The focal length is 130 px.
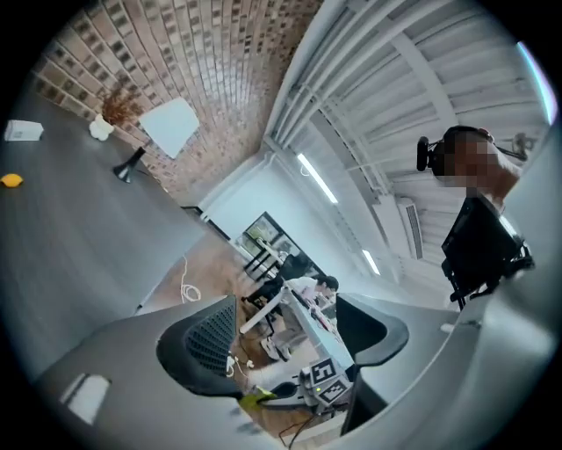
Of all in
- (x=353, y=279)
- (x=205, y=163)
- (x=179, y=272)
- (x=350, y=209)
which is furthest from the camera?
(x=353, y=279)

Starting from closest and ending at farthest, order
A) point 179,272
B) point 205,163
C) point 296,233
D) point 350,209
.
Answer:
point 179,272 → point 205,163 → point 350,209 → point 296,233

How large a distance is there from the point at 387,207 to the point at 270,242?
290.1 cm

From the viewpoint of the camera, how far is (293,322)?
120.8 centimetres

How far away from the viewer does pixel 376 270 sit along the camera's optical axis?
3.505m

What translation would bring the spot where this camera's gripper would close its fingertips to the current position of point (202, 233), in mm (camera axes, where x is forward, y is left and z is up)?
(552, 457, 14)

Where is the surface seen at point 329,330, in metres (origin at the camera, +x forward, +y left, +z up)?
(0.914, -0.378, -0.877)

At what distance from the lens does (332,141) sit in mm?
1855

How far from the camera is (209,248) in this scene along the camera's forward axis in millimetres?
2252

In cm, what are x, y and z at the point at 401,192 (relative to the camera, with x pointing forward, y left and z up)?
(174.1, -192.9, 55.0)

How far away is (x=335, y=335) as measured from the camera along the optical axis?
0.899m

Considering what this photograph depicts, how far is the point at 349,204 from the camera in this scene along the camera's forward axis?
3028 millimetres

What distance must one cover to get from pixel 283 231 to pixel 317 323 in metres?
2.935

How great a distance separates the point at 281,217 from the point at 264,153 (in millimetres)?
1768

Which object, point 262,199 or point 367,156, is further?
point 262,199

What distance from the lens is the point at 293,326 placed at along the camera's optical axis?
1.213 metres

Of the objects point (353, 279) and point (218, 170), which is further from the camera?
point (353, 279)

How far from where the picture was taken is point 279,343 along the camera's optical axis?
1.215 meters

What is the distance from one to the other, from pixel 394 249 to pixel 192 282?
360.1 cm

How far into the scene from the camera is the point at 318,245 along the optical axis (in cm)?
395.9

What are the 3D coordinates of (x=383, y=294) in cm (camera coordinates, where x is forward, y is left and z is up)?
(323.1, -299.8, -208.8)

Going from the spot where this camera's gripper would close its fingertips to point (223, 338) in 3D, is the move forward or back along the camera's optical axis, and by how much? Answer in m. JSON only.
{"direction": "back", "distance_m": 0.029}

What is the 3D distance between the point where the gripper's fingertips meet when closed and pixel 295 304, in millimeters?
1120

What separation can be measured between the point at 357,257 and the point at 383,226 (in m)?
2.063

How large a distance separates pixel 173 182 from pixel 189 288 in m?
1.338

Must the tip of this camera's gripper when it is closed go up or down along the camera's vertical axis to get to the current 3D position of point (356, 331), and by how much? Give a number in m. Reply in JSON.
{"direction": "down", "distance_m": 0.024}
